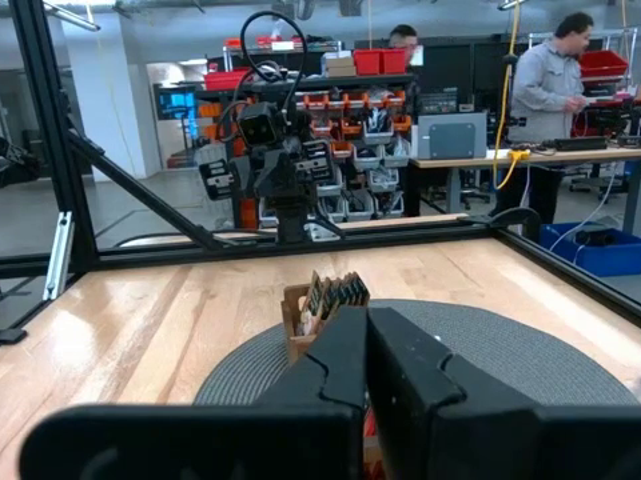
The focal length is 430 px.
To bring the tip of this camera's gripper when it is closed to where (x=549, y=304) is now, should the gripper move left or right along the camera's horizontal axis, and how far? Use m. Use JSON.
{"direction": "right", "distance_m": 0.266}

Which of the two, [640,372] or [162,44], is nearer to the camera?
[640,372]

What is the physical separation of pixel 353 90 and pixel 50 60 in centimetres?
169.1

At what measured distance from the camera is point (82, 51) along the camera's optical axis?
4.42 metres

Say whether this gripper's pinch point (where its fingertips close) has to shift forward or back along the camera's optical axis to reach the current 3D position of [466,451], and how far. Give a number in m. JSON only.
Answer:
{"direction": "back", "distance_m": 0.060}

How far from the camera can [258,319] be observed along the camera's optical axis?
0.54m

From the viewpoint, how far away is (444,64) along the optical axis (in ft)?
13.59

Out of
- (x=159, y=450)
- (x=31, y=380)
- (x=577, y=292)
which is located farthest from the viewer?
(x=577, y=292)

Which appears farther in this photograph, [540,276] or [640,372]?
[540,276]

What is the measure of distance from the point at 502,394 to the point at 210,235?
72.7 cm

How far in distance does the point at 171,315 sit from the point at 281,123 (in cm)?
29.6

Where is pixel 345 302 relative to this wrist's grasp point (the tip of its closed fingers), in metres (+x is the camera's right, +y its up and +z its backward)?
(0.012, -0.037, -0.289)

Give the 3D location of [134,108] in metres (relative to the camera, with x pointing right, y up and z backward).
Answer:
(-1.952, 1.377, -4.544)

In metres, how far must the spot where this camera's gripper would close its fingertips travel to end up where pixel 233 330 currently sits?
0.43

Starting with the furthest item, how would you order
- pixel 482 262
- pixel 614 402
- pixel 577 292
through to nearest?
1. pixel 482 262
2. pixel 577 292
3. pixel 614 402

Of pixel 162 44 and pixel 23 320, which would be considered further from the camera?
pixel 162 44

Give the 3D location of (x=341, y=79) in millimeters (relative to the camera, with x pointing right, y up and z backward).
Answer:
(98, 767, -2077)

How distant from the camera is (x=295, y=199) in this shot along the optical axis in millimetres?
742

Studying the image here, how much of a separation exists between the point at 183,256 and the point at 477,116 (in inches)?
73.99

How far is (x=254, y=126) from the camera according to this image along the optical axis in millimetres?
571

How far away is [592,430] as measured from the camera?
3.6cm

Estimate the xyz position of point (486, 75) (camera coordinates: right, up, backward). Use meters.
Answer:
(1.602, 1.590, -4.183)

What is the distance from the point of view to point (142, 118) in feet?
15.01

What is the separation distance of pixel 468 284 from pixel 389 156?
1681 millimetres

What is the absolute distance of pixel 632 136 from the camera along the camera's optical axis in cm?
258.3

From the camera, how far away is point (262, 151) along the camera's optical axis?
58.3cm

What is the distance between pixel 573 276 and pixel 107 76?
4.95 metres
